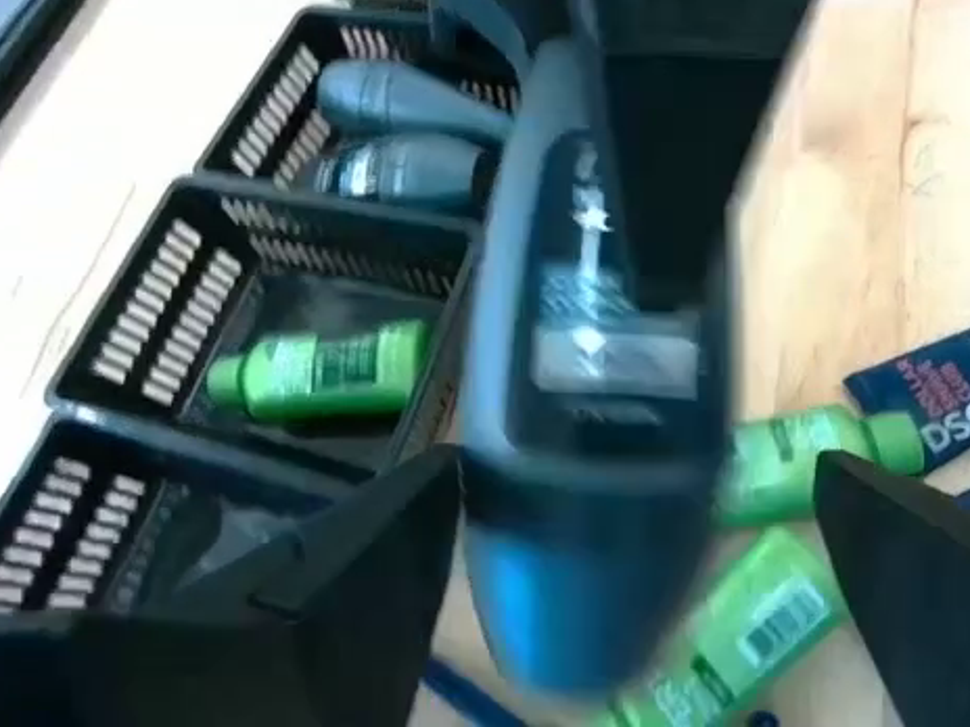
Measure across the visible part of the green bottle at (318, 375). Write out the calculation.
Physical span ≈ 3.7 cm
Endpoints: (314, 334), (324, 417)
Span in the image = √((324 − 314)² + (417 − 334)²) = 84 px
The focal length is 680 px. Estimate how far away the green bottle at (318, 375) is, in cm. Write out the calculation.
Distance = focal length × physical span ÷ span in the image = 680 × 3.7 ÷ 84 = 30.0 cm
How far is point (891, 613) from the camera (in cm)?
8.6
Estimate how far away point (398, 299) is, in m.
0.329
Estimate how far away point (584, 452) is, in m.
0.098
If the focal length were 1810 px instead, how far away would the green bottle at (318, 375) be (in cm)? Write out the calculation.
Distance = focal length × physical span ÷ span in the image = 1810 × 3.7 ÷ 84 = 79.7 cm
